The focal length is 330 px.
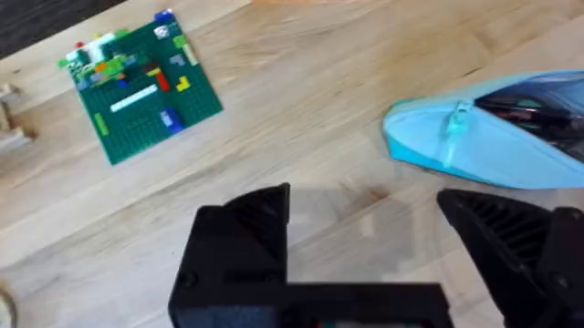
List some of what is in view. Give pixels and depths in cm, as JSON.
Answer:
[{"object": "bag", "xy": [474, 137], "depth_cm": 34.6}]

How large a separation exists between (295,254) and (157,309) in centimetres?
17.6

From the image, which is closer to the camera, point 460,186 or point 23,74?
point 460,186

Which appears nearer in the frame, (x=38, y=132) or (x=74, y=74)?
(x=74, y=74)

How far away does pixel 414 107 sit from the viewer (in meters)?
0.36

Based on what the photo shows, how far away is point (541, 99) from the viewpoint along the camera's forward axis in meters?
0.39

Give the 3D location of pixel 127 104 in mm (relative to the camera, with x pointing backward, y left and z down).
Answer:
(-435, 212, -83)

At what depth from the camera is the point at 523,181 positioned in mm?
362

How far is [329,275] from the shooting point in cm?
39.6

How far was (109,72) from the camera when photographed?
1.328ft

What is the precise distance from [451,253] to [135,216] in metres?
0.39

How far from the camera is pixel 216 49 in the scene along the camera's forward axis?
449mm

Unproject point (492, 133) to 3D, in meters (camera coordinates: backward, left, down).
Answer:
(-0.336, -0.205, -0.035)

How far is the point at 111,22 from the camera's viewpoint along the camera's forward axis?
0.46 m

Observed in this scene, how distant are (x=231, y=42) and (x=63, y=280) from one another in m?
0.37

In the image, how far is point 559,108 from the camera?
0.38 meters

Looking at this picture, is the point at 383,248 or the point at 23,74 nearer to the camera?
the point at 383,248

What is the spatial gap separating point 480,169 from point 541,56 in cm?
19.7
